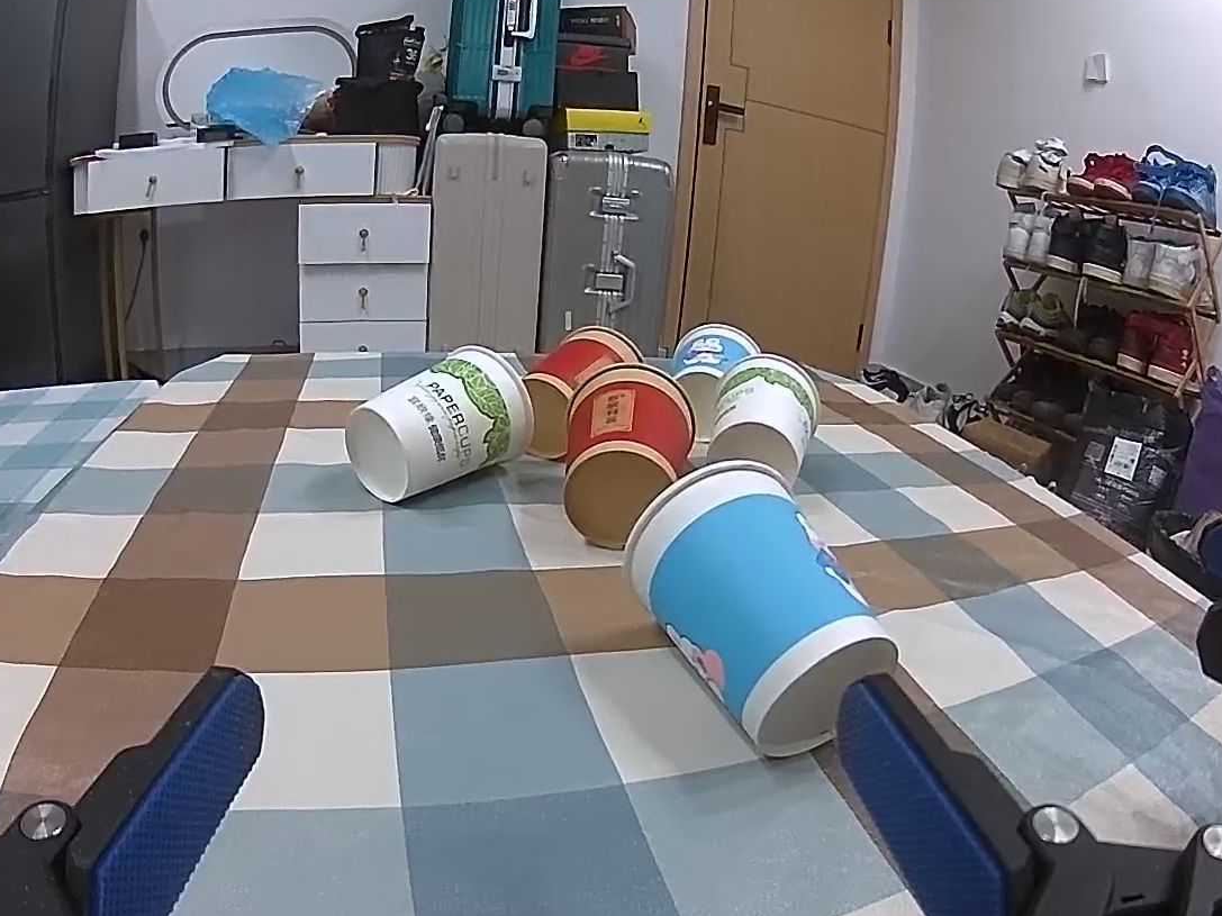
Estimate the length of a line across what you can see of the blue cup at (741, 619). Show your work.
True span ≈ 5.7 cm
Edges: (688, 659), (831, 552)
Apparent span = sqrt((831 - 688)^2 + (659 - 552)^2) = 179 px
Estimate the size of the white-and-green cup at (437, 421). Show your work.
True span ≈ 10.1 cm
Edges: (349, 457), (524, 387)
Apparent span = sqrt((524 - 349)^2 + (457 - 387)^2) = 188 px
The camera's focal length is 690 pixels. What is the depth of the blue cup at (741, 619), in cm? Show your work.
Distance = focal length * true span / apparent span = 690 * 5.7 / 179 = 22.0 cm
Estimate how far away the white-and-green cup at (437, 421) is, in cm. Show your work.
Distance = focal length * true span / apparent span = 690 * 10.1 / 188 = 37.1 cm
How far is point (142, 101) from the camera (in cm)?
170.9
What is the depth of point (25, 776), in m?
0.153
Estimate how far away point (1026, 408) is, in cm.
161.7
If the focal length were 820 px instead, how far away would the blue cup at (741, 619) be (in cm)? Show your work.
Distance = focal length * true span / apparent span = 820 * 5.7 / 179 = 26.1 cm
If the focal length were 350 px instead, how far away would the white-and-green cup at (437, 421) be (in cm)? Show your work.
Distance = focal length * true span / apparent span = 350 * 10.1 / 188 = 18.8 cm
